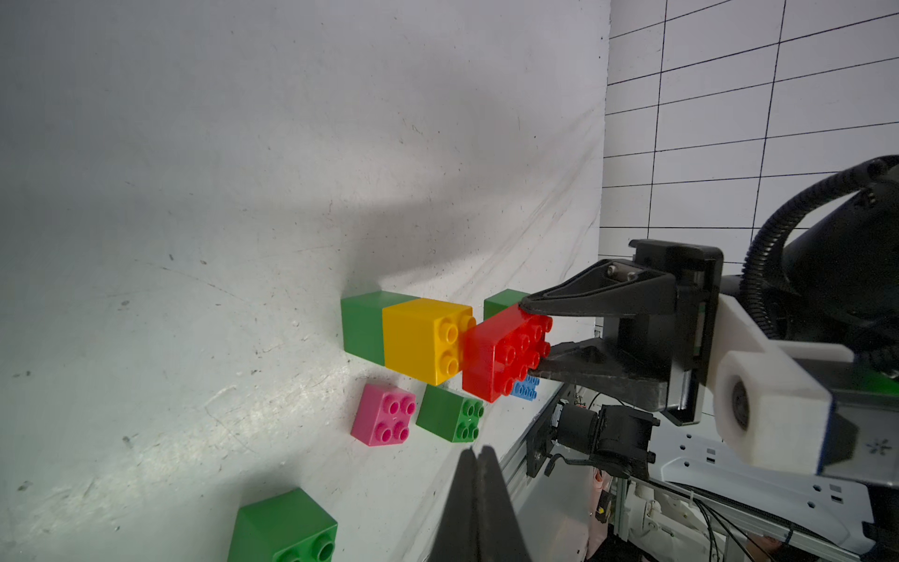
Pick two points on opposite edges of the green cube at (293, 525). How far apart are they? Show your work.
Physical size ≈ 4.8 cm
Edge pixels: (235, 525), (336, 525)
Apparent size = 336 - 235 = 101 px
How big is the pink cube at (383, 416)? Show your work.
Physical size ≈ 3.7 cm
Edge pixels: (358, 409), (409, 424)
Apparent size = sqrt((409 - 358)^2 + (424 - 409)^2) = 53 px
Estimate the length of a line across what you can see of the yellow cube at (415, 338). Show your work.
Physical size ≈ 4.3 cm
Edge pixels: (383, 333), (460, 347)
Apparent size = sqrt((460 - 383)^2 + (347 - 333)^2) = 78 px
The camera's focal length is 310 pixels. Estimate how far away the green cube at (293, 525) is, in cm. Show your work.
Depth = focal length * physical size / apparent size = 310 * 4.8 / 101 = 14.7 cm
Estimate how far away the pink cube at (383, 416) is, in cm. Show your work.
Depth = focal length * physical size / apparent size = 310 * 3.7 / 53 = 21.6 cm
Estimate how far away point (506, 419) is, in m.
0.40
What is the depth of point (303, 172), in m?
0.17
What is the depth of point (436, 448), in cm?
28.2
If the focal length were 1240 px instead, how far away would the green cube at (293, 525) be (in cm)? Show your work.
Depth = focal length * physical size / apparent size = 1240 * 4.8 / 101 = 58.9 cm
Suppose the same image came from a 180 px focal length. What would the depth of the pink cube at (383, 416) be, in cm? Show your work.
Depth = focal length * physical size / apparent size = 180 * 3.7 / 53 = 12.6 cm
